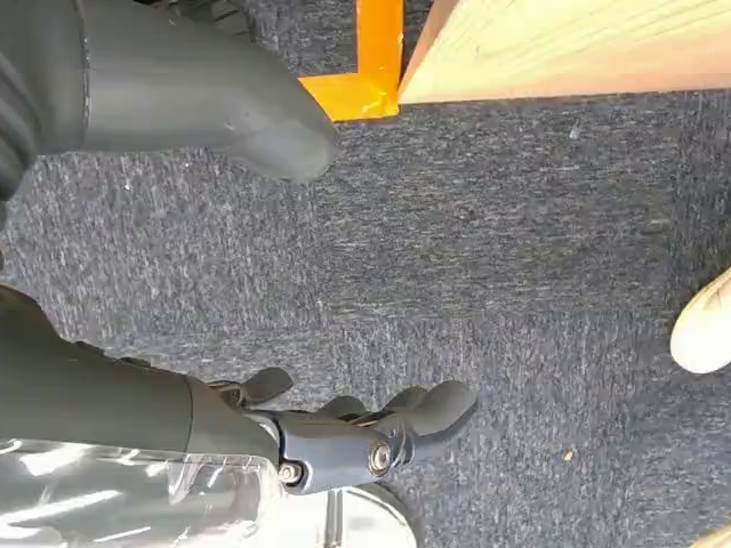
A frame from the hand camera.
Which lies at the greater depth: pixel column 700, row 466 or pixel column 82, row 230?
Pixel column 700, row 466.
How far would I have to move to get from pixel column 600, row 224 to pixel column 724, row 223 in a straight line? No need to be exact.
177 millimeters.
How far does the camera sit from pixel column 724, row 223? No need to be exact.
733 millimeters.
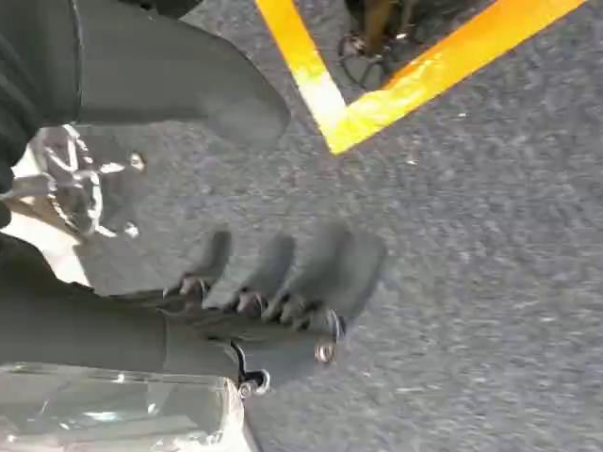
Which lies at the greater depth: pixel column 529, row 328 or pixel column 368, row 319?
Pixel column 368, row 319.
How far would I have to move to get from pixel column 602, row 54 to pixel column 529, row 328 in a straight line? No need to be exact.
372 millimeters.
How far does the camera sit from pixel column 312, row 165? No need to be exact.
733 millimeters.
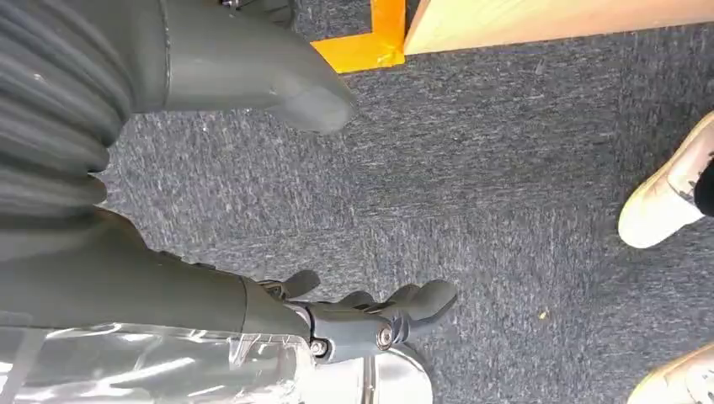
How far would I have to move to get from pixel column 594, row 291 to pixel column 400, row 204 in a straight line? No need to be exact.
477 millimeters.
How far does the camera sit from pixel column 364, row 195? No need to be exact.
756 millimeters.
